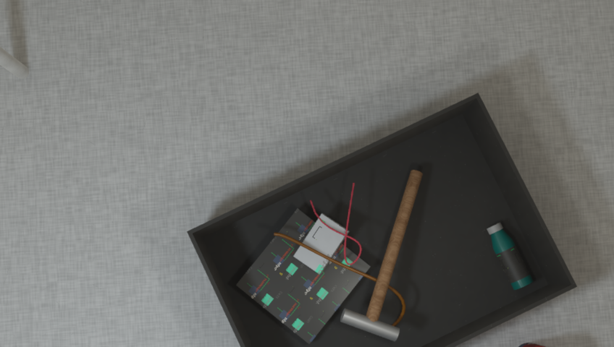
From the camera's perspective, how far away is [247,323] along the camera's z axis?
188.4cm

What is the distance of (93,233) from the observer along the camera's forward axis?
1.908 metres

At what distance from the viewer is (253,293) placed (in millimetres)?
1851

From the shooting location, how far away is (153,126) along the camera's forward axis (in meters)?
1.933

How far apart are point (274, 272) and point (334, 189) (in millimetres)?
209

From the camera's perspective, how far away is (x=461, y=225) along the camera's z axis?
1.907 m

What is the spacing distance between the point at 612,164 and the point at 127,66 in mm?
1013

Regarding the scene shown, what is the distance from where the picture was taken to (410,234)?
6.249 ft

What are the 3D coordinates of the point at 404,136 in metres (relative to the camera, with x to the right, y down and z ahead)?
(0.190, -0.071, 1.842)

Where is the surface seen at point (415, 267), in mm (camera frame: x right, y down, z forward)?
(217, 188, 1897)

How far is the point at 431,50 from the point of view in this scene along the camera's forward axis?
76.81 inches

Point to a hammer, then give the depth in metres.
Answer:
[387, 269], 1.808 metres

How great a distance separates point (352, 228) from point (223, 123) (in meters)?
0.340

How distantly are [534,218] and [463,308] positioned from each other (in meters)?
0.250

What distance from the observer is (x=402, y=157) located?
6.307 ft
